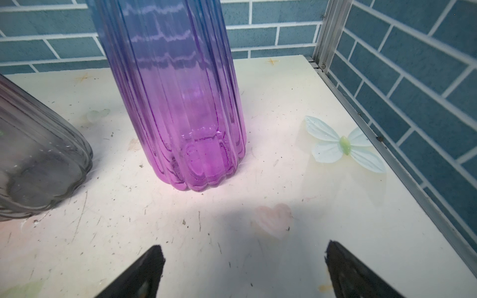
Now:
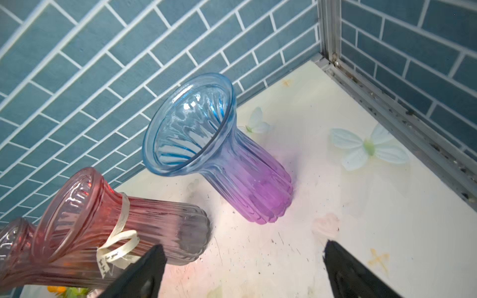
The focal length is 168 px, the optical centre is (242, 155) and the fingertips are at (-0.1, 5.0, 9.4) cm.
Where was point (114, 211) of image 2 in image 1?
out of view
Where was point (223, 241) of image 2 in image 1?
[98, 202]
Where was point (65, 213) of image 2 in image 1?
out of view
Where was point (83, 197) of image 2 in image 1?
out of view
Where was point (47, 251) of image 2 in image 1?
out of view
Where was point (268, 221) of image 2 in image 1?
[192, 188]
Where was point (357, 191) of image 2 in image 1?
[323, 187]
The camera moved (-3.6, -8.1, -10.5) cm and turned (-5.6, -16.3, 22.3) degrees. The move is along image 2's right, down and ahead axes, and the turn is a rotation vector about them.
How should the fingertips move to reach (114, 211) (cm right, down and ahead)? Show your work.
In image 1: out of view, so can't triangulate
Depth ≈ 19.9 cm
Right of the camera ≈ -15.2 cm
Down from the camera ≈ 6.1 cm
Offset = (right, down, depth) − fingertips = (-15.2, 6.1, 19.9) − (-0.1, 5.0, 9.4) = (-15.1, 1.1, 10.5) cm
Between the fingers? no
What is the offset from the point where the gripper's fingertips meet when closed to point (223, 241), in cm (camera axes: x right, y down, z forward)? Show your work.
In image 1: (98, 202)
Lens distortion: small
With the camera's turn undone = (98, 202) rotated by (5.6, 16.3, -22.3) degrees = (187, 213)
Parallax in x = 187 − 223 = -36 px
Pixels from centre = 187 − 242 = -55 px
Depth = (focal length × move right − pixels from centre × move ahead) ÷ parallax = (168 × (-3.6) − (-55) × (-10.5)) ÷ (-36) = (-604.8 − 577.5) ÷ (-36) = -1182.3 ÷ (-36) = 32.8 cm
Right of the camera ≈ -3.7 cm
Down from the camera ≈ 15.6 cm
Offset = (right, down, depth) − fingertips = (-3.7, 15.6, 32.8) − (-0.1, 5.0, 9.4) = (-3.6, 10.6, 23.4) cm
Between the fingers? no
